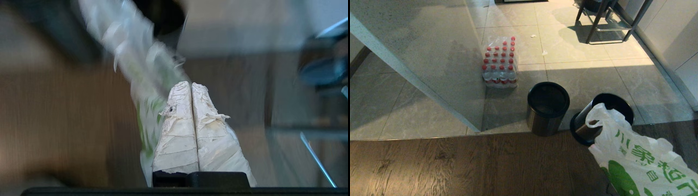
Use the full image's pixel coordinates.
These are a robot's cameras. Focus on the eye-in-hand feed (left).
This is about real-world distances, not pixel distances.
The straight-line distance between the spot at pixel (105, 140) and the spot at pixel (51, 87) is 30 cm.
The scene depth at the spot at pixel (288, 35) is 94 cm.
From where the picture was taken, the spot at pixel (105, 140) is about 68 cm away.
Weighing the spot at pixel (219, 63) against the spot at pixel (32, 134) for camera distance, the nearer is the spot at pixel (32, 134).
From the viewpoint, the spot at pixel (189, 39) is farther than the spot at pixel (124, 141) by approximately 14 cm.
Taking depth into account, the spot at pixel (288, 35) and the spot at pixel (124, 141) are 99 cm apart.
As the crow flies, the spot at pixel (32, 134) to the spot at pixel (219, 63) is 82 cm.
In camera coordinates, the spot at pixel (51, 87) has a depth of 69 cm.
